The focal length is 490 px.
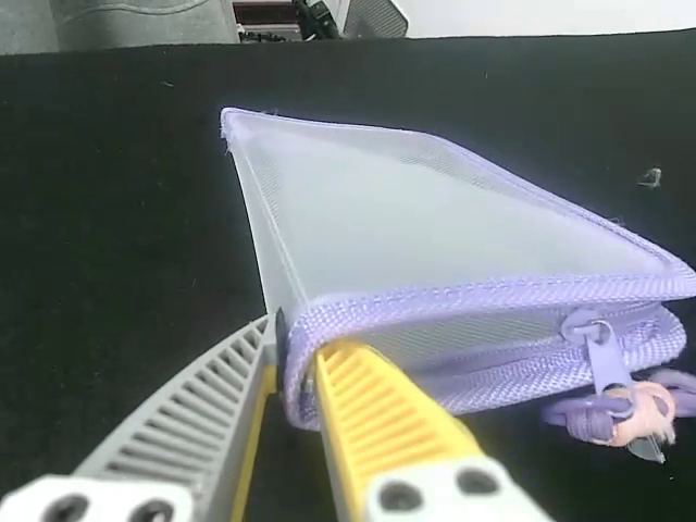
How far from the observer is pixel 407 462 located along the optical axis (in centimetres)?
8.0

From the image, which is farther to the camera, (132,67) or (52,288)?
(132,67)

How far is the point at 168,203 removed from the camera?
0.911ft

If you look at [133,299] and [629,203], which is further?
[629,203]

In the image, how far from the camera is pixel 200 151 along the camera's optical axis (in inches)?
12.01

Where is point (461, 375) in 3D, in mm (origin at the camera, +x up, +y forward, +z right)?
(-36, 150, 38)

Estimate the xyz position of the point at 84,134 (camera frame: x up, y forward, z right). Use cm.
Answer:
(7.3, 29.9, -15.1)

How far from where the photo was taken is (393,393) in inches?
3.75

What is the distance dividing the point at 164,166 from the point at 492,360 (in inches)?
8.77

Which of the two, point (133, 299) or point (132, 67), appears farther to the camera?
point (132, 67)

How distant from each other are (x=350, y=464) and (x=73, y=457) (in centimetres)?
15.8

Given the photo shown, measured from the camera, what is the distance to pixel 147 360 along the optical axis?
22.1cm

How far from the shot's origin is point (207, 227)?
0.271m

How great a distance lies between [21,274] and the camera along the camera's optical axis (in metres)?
0.237

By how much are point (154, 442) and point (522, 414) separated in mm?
193

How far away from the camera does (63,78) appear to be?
323mm

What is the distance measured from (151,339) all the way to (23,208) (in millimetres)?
107
